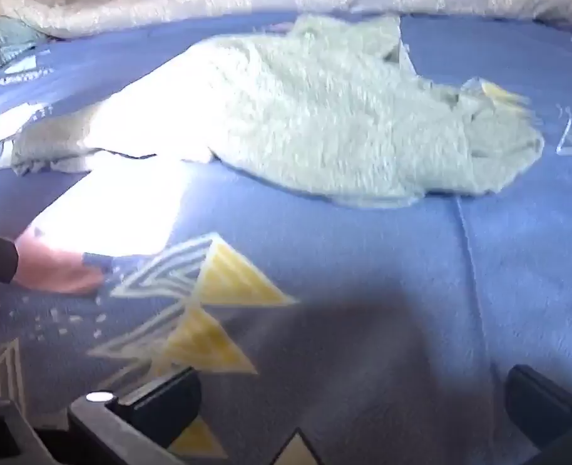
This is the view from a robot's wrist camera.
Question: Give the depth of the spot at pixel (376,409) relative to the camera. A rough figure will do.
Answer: about 14 centimetres

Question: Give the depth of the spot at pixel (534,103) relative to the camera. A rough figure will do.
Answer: about 40 centimetres

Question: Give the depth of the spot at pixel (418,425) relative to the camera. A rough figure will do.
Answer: about 13 centimetres

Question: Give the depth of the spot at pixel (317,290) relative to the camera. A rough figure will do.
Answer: about 19 centimetres

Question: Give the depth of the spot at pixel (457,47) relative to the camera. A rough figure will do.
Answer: about 60 centimetres

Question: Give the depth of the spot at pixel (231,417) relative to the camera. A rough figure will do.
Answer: about 14 centimetres

